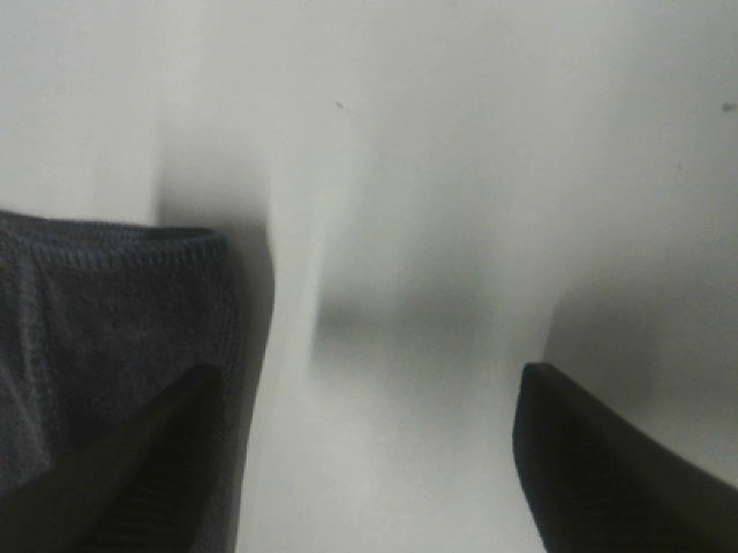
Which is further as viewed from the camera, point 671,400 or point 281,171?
point 281,171

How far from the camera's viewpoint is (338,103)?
0.480 ft

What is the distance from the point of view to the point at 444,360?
0.144m

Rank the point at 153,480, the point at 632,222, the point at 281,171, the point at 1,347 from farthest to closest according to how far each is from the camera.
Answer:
1. the point at 1,347
2. the point at 281,171
3. the point at 632,222
4. the point at 153,480

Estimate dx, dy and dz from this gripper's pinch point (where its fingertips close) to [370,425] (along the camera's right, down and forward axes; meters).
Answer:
(0.000, 0.014, 0.033)

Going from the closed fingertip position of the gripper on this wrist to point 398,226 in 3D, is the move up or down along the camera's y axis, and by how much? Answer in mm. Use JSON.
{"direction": "up", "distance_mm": 39}

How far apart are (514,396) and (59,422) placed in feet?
0.398

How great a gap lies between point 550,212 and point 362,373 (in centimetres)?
6.3

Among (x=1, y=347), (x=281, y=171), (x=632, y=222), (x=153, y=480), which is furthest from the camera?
(x=1, y=347)

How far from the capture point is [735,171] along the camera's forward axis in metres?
0.120

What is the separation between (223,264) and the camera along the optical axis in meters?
0.152

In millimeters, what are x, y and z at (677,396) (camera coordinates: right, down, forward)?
(67, 31, 127)

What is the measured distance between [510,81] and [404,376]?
76 mm

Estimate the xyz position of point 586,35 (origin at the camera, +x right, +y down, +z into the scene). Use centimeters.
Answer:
(4.7, -4.8, 12.6)

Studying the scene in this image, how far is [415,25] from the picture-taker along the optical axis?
0.452 feet

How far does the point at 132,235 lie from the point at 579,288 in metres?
0.121

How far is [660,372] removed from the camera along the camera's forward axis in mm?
128

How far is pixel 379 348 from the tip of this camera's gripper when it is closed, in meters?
0.031

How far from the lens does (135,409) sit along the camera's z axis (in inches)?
6.46

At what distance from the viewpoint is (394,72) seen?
0.461ft

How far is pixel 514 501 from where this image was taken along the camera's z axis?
0.468 ft

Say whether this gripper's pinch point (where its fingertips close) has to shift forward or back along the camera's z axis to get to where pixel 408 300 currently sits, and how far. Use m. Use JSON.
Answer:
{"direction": "forward", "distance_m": 0.025}

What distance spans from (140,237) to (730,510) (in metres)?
0.147

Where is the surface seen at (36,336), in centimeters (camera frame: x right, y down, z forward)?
(-8.7, 2.1, 15.3)

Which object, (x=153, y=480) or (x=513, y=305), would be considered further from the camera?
(x=513, y=305)

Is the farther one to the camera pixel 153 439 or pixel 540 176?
pixel 540 176

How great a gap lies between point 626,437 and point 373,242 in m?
0.077
